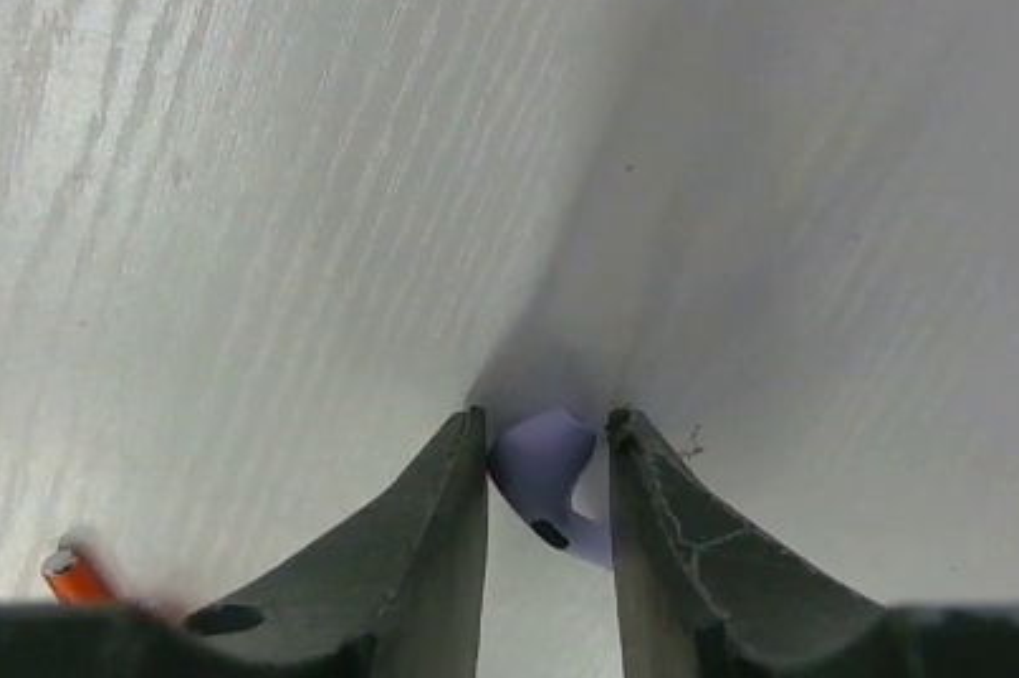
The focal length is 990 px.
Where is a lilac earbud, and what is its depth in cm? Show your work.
Location: (542, 454)
Edge pixels: (537, 416), (556, 548)
Size in the image = sqrt((556 - 537)**2 + (548 - 416)**2) = 133 px
True size ~ 2.1 cm
Distance = focal length * true size / size in the image = 990 * 2.1 / 133 = 15.6 cm
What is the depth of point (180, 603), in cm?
16.9
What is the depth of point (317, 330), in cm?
14.3
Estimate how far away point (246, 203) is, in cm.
13.3
